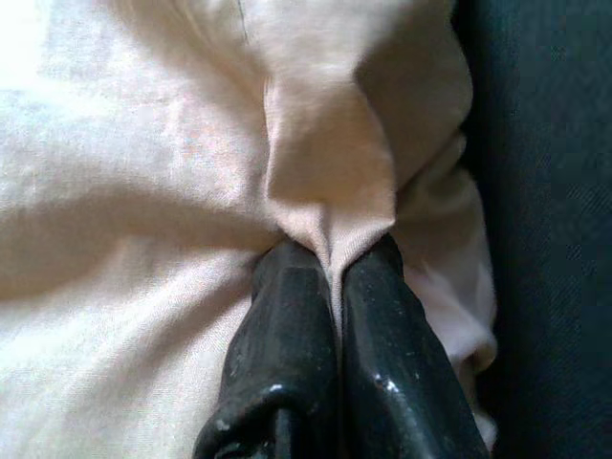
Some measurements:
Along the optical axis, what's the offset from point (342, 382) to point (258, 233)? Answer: 2.5 centimeters.
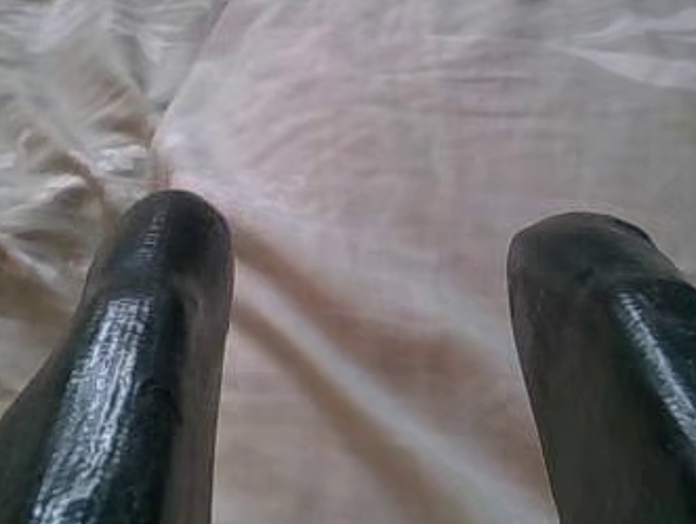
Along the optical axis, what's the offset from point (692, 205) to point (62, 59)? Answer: 18.6 centimeters.
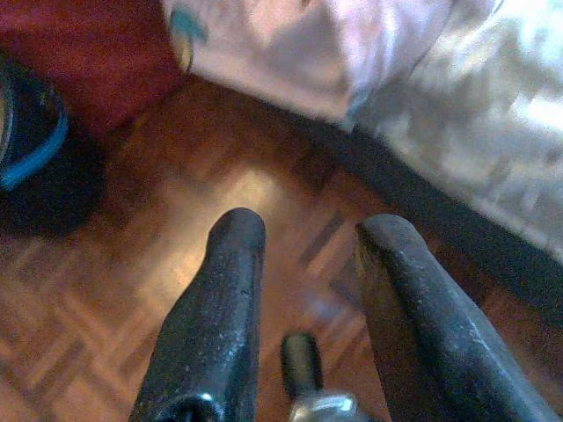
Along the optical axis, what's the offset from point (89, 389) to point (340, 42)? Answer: -33.7 centimeters.
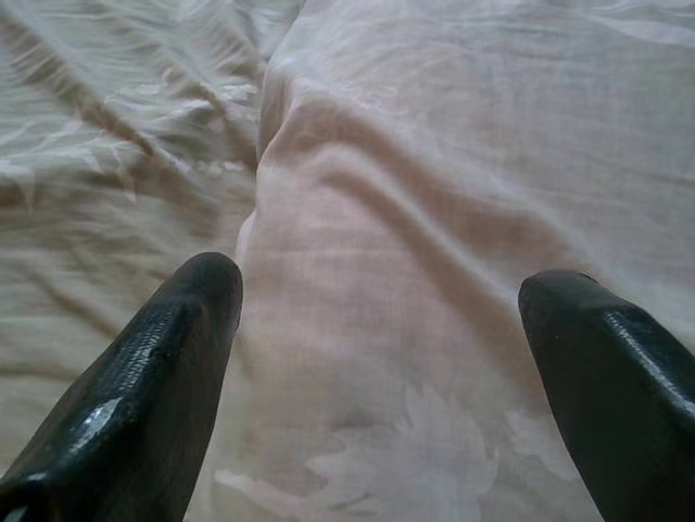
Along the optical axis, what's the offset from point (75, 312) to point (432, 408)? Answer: -9.8 centimeters.
